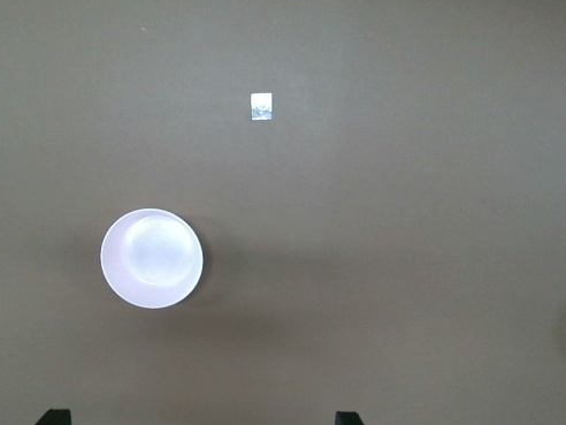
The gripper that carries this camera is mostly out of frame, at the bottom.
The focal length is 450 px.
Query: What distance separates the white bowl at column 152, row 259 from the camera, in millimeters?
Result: 571 millimetres
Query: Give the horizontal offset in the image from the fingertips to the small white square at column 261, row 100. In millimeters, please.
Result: 43 millimetres to the right
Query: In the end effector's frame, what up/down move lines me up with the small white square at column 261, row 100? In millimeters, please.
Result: 207 millimetres up
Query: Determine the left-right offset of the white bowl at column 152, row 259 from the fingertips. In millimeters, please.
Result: 94 millimetres to the left
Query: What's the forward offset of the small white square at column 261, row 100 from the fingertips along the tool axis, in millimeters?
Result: 386 millimetres
